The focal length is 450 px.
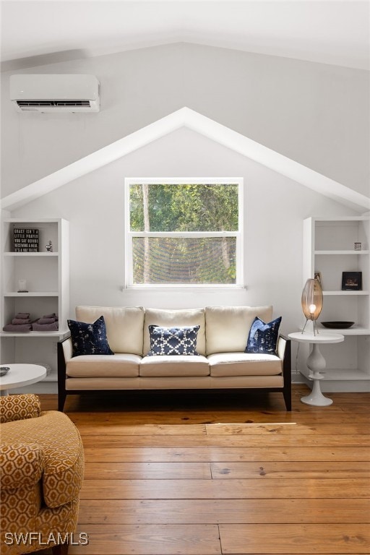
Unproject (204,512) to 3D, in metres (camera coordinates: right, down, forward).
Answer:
(0.11, 1.24, 2.36)

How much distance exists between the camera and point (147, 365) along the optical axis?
4074 mm

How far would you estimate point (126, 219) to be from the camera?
201 inches

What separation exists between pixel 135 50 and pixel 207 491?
373 centimetres

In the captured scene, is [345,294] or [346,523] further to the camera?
[345,294]

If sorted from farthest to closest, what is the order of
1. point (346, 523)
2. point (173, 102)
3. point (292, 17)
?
point (173, 102) → point (292, 17) → point (346, 523)

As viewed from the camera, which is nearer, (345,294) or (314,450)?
(314,450)

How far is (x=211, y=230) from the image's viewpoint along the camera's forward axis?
5191 mm

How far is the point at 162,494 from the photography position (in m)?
2.55

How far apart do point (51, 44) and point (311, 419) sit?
3.90 metres

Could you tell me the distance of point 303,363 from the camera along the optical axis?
5.03 metres

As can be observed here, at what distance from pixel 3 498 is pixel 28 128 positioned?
334 centimetres

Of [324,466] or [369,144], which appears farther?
[369,144]

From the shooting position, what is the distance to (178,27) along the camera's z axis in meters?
3.82

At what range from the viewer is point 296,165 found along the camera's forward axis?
14.2ft

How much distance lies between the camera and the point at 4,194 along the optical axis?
4250 mm

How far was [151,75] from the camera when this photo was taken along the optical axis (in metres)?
4.15

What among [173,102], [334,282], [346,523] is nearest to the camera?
[346,523]

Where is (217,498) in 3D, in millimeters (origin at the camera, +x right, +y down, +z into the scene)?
(185, 1239, 2504)

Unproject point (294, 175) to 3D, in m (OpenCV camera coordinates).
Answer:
(1.18, -1.10, 4.83)

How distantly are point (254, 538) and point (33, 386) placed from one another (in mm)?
3229

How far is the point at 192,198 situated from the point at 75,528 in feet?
12.5

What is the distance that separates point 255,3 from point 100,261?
116 inches
